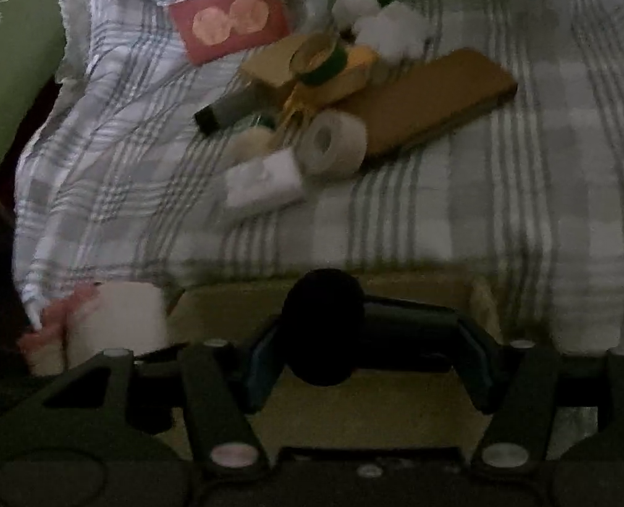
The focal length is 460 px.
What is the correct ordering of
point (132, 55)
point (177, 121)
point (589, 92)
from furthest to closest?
point (132, 55) > point (177, 121) > point (589, 92)

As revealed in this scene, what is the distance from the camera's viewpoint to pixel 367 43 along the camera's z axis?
1.261 feet

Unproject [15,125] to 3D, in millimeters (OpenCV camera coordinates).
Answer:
(-367, -143, 464)

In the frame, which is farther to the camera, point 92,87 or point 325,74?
point 92,87

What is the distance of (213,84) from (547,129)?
379 millimetres

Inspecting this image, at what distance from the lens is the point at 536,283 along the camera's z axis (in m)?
0.261

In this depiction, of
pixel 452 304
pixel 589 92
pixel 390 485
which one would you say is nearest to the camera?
pixel 390 485

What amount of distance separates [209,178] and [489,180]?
0.243 m

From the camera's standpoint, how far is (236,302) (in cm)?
33.7

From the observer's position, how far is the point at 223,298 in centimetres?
33.9

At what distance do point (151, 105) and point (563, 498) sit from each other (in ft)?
1.825

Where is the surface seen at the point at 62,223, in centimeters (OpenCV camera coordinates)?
(-25.6, -2.5, 42.4)

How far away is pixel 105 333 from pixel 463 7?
0.496 m

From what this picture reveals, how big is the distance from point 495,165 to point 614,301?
5.05 inches

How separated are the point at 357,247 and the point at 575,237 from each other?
14.5cm

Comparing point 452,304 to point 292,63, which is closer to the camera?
point 452,304

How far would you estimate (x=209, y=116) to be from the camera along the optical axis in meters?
0.440

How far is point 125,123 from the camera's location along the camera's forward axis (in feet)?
1.644

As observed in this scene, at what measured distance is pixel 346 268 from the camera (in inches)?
12.40

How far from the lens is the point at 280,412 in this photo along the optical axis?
345 millimetres

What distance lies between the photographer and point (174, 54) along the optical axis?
58.8 centimetres

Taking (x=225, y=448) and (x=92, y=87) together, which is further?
(x=92, y=87)

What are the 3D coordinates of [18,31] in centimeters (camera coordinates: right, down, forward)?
(-39.3, -27.1, 46.0)
